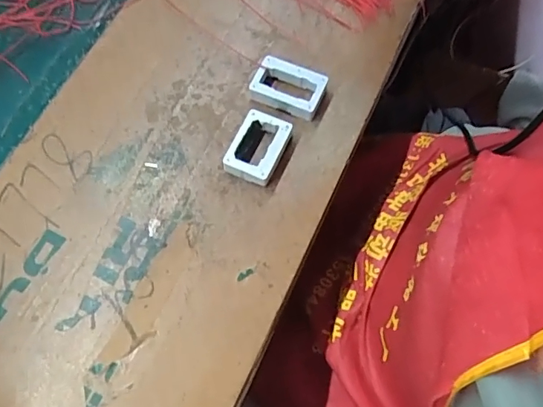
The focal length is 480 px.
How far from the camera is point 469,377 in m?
0.28

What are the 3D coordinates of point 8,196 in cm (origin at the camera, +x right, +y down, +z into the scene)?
(-21.6, -0.6, 38.7)

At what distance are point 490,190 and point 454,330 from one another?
8.6 cm

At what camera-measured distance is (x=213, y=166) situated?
1.318 feet

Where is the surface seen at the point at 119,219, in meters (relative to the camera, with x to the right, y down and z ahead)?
(-0.123, 0.013, 0.382)

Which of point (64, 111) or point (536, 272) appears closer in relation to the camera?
point (536, 272)

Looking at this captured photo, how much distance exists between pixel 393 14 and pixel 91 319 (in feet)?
1.24

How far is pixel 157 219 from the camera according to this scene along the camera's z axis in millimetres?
383

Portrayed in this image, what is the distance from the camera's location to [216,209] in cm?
38.6

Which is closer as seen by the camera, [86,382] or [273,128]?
[86,382]

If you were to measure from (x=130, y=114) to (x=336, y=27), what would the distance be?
210 millimetres

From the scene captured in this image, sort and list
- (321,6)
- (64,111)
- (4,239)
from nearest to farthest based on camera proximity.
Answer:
1. (4,239)
2. (64,111)
3. (321,6)

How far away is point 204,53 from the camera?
44.4 cm

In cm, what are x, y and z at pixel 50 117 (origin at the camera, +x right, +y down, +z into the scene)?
(-19.3, -7.5, 41.2)

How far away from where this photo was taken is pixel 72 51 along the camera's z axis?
45.0cm

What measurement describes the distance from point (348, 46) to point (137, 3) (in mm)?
208

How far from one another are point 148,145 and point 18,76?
146 millimetres

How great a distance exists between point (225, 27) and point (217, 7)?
2.5 cm

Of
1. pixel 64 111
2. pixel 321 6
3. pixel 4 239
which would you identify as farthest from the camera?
pixel 321 6

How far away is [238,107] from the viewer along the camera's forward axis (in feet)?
1.40

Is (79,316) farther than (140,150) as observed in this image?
No

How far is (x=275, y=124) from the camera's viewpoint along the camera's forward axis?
0.40m

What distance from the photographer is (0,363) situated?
339mm
